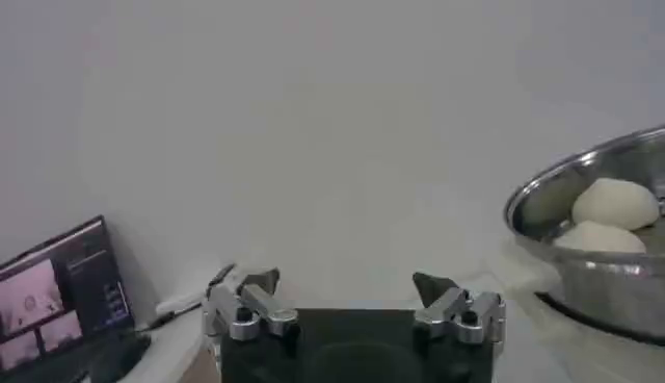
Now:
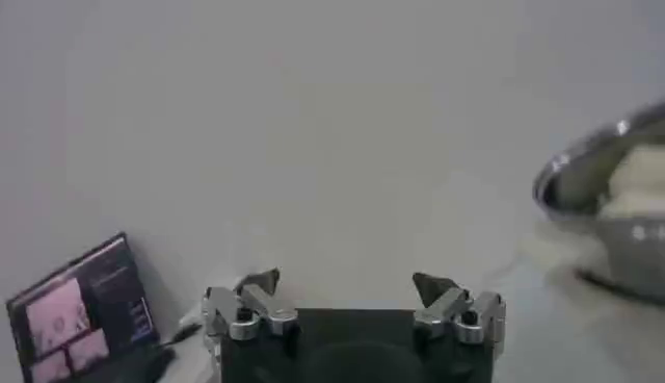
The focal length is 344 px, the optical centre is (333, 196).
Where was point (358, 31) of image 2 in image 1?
[353, 35]
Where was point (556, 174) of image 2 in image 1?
[526, 196]
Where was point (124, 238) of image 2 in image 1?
[102, 221]
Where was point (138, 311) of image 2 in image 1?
[114, 295]
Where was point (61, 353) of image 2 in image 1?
[32, 333]
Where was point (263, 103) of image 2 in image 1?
[253, 98]
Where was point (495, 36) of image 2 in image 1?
[483, 54]
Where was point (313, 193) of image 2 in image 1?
[297, 190]
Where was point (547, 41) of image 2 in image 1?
[531, 63]
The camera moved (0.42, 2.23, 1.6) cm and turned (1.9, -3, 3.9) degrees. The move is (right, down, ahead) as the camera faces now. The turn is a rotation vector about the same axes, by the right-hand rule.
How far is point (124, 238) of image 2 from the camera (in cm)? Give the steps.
Same point in image 1: (102, 221)
Lens distortion: small
Corrected for the turn = (102, 221) rotated by (-1.9, 3, -3.9) degrees = (129, 246)
Parallax in y = 246 - 238 = 8 px, too small to triangulate
Depth by eye ≈ 78.7 cm
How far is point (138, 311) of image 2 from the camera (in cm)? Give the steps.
Same point in image 1: (114, 295)
Lens distortion: small
Corrected for the turn = (114, 295) rotated by (-1.9, 3, -3.9) degrees = (144, 318)
Parallax in y = 318 - 311 = 7 px, too small to triangulate
Depth by eye ≈ 75.8 cm
